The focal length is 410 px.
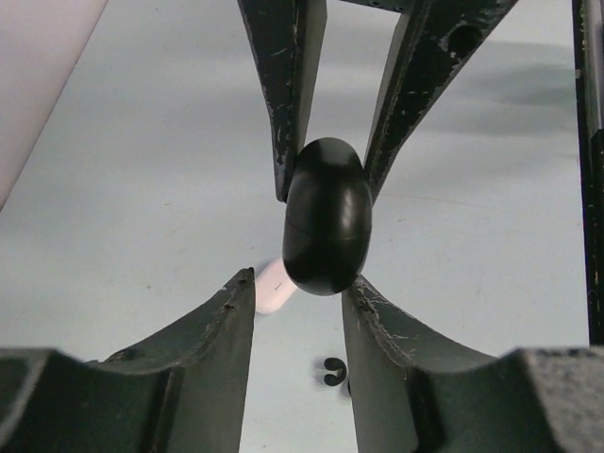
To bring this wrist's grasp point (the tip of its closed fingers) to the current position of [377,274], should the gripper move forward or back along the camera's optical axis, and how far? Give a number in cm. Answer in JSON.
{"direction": "forward", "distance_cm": 28.1}

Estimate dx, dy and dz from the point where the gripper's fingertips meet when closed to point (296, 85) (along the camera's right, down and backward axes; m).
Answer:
(0.000, -0.061, 0.029)

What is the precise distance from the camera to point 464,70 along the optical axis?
1.696ft

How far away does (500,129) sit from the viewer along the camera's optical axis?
476 millimetres

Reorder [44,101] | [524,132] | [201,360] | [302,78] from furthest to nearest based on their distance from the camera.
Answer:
[44,101]
[524,132]
[302,78]
[201,360]

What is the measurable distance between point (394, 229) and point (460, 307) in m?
0.104

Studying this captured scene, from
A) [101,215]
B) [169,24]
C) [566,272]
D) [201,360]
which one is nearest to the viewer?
[201,360]

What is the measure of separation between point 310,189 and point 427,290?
337 millimetres

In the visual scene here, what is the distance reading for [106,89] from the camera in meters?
0.600

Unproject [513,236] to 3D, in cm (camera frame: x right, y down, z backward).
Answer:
(22.2, 1.1, -42.5)

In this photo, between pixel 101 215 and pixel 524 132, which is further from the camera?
pixel 101 215

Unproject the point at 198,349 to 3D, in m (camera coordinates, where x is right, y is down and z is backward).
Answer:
(-0.020, 0.024, -0.078)

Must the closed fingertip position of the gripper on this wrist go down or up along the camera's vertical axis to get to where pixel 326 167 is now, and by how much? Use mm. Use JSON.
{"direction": "up", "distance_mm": 36}

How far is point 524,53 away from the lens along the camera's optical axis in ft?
1.685

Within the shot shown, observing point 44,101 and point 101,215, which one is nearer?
point 101,215

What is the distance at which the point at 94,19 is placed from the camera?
66.2 cm

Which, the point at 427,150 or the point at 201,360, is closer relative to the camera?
the point at 201,360

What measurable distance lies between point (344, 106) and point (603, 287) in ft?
1.133

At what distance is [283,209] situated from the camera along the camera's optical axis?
0.476 meters

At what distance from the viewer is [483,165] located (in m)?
0.462

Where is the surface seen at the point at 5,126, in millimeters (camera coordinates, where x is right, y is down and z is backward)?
(-398, -133, -538)

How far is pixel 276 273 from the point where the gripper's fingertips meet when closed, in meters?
0.279

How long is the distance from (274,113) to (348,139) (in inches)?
15.18

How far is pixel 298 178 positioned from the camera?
0.121 metres

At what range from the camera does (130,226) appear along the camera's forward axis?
500 millimetres

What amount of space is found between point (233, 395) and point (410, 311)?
335mm

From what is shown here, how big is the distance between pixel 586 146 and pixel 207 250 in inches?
17.57
